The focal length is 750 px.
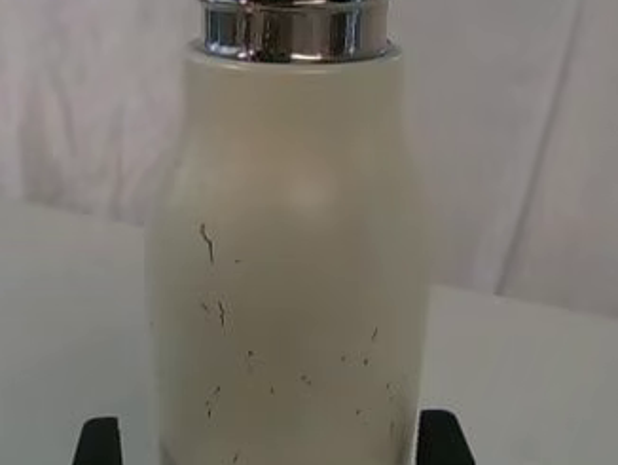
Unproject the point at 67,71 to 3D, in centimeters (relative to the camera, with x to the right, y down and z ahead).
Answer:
(-20.7, -13.8, 61.9)

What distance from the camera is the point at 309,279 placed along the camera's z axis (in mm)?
147

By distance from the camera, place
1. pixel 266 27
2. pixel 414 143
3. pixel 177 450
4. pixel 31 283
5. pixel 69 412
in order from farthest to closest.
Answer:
pixel 414 143
pixel 31 283
pixel 69 412
pixel 177 450
pixel 266 27

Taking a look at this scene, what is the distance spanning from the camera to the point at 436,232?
548 mm

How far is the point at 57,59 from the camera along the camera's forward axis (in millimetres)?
619

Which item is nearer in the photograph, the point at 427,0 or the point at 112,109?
the point at 427,0

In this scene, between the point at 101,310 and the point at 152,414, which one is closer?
the point at 152,414

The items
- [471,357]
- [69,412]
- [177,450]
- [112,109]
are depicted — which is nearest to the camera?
[177,450]

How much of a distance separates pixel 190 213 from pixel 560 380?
12.37 inches

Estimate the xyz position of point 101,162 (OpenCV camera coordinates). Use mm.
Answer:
(-183, -62, 641)

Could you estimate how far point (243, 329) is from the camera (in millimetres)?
151

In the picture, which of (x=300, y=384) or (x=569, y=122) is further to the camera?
(x=569, y=122)

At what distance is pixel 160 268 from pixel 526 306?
1.201 feet

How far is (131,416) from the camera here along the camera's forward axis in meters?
0.36

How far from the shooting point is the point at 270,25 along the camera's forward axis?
14.1cm

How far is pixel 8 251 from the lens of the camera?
52.6 cm

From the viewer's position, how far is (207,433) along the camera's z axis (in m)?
0.16

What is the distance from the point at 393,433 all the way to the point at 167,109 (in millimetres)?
467

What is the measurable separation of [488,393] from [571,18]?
23.8 cm

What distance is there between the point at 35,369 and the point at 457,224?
30.3cm

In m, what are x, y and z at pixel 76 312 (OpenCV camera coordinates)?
(-0.144, 0.049, 0.453)

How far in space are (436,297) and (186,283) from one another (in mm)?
358

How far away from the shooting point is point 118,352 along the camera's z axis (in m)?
0.41
